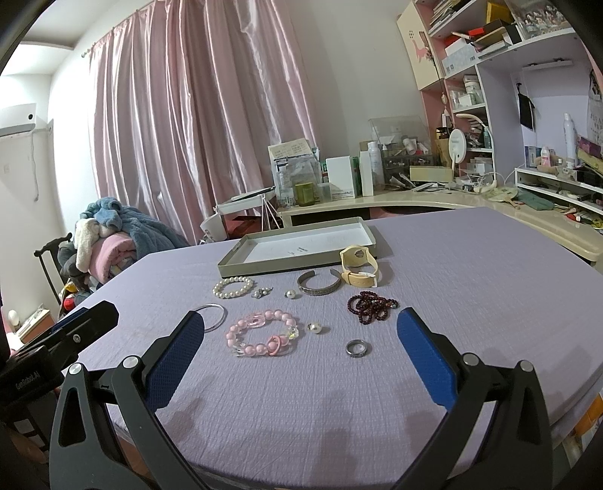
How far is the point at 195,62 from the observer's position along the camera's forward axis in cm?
97.7

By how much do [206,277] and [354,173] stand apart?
2.531 feet

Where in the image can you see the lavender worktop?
(471,287)

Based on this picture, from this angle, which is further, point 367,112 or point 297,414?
point 367,112

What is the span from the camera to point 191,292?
0.400 m

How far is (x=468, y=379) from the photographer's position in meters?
0.051

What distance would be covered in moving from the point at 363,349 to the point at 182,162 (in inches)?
54.10

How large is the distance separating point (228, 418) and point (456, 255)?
1.310 feet

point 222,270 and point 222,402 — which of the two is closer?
point 222,402

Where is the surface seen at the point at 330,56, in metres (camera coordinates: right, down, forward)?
(0.173, -1.098, 1.020)

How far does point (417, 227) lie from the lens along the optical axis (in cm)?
49.2

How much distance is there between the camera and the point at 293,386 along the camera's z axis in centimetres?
18.5

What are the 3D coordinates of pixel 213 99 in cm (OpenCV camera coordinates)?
(-51.3, -85.6, 110.6)

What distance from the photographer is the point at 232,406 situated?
16.8cm

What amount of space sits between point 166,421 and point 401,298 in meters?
0.306

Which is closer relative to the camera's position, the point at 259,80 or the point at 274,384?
the point at 274,384

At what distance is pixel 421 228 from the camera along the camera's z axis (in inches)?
18.88

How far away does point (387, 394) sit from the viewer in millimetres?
155
